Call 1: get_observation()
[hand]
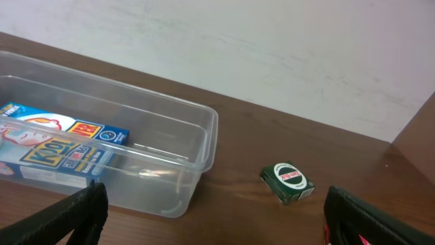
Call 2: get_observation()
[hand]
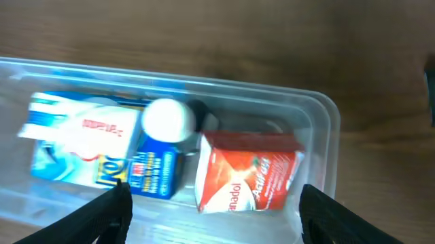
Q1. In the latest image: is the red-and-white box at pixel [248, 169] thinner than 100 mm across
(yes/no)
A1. yes

